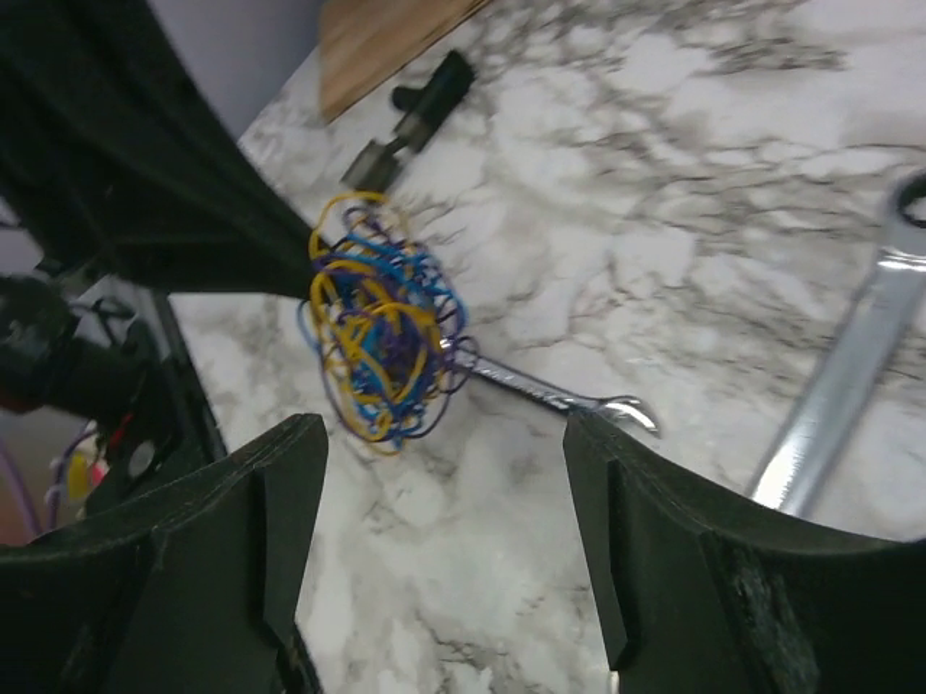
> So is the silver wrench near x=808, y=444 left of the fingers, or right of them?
Right
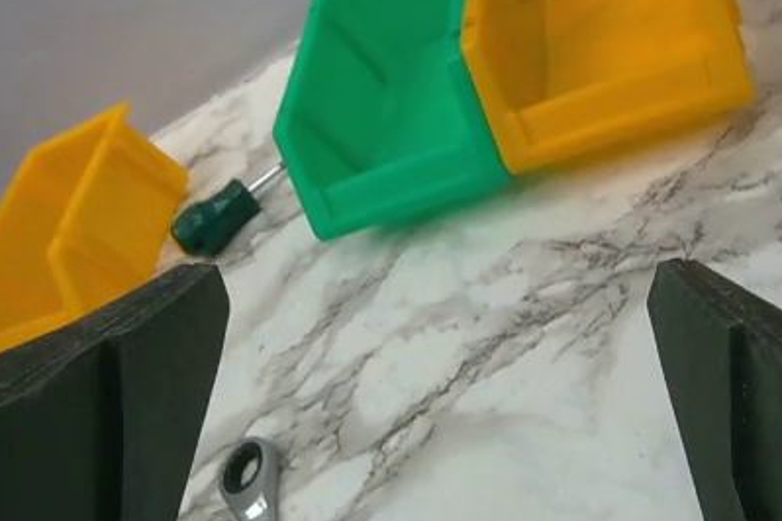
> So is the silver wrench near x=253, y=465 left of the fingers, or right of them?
Left
